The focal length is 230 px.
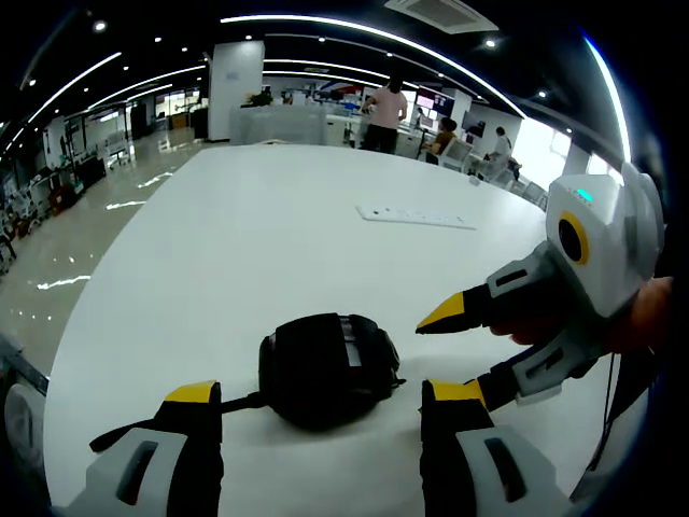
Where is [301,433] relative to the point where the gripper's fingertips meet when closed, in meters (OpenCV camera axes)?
(-0.025, 0.059, 0.022)

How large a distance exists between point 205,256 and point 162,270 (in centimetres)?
6.2

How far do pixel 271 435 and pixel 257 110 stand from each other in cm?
104.5

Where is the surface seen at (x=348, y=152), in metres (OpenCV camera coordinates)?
(0.066, -0.453, 0.766)

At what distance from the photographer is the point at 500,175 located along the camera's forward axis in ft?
8.354

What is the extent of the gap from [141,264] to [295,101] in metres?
6.070

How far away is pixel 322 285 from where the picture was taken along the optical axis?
0.823 ft

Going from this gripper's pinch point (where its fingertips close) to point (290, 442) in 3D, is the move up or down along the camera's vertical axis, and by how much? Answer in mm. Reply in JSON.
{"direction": "down", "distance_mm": 64}

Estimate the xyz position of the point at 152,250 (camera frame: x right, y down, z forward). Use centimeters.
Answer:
(-25.3, -3.3, 25.0)

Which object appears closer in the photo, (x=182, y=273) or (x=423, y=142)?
(x=182, y=273)

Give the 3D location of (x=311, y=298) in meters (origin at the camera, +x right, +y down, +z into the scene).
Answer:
(-0.020, 0.026, 0.235)

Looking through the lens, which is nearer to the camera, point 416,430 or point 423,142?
point 416,430

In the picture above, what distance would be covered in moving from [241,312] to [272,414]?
10.2 cm

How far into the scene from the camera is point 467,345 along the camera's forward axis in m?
0.213

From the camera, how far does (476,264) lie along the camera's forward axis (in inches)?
13.18

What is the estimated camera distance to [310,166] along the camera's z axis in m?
0.564

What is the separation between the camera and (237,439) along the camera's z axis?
12.4cm

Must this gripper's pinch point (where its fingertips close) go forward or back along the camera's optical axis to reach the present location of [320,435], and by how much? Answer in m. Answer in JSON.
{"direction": "forward", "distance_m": 0.022}

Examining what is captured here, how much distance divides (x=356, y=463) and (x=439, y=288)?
0.756ft

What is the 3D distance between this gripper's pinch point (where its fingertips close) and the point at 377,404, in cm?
7.4

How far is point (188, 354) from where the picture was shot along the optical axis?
0.541 feet

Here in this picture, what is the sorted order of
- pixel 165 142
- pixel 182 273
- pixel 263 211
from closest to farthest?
pixel 182 273 < pixel 263 211 < pixel 165 142

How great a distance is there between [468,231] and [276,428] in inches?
19.71

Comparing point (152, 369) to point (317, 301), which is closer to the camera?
point (152, 369)

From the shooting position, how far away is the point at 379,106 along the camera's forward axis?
2.279m

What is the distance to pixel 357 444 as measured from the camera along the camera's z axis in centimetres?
13.5

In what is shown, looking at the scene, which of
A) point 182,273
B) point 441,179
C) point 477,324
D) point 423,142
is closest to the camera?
point 477,324
